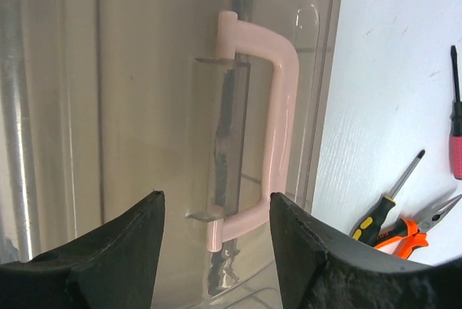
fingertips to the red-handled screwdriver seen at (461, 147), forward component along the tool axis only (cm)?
17.3

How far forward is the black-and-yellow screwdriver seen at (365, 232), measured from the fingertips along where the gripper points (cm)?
11.1

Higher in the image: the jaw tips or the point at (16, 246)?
the jaw tips

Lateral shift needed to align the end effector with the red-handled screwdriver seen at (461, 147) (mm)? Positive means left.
-300

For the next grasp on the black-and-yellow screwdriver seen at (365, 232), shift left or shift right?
right

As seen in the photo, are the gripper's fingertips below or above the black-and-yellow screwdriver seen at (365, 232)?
above

